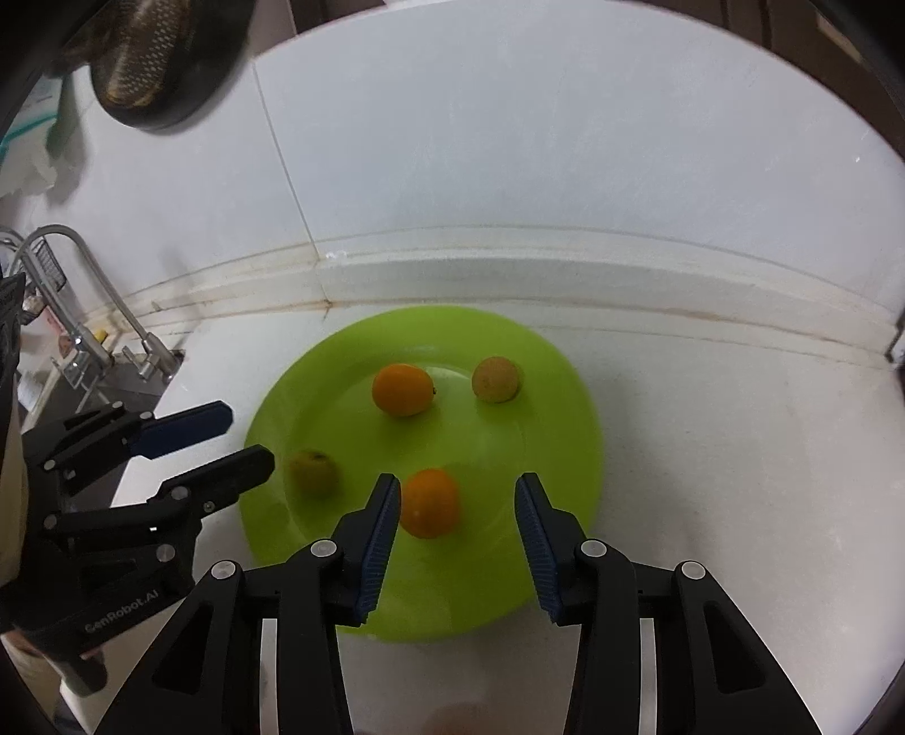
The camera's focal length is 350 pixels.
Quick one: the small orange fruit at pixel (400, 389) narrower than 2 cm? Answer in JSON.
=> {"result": false}
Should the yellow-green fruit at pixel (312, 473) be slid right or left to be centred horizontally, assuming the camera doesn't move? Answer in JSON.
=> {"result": "right"}
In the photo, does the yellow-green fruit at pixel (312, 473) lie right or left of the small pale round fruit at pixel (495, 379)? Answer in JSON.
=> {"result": "left"}
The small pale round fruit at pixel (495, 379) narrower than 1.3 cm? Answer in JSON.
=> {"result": false}
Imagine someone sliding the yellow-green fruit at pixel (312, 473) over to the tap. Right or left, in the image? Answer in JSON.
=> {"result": "left"}
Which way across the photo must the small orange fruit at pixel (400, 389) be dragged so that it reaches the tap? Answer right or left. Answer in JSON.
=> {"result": "left"}
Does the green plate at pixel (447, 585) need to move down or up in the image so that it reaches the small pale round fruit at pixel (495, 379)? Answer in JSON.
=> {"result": "up"}
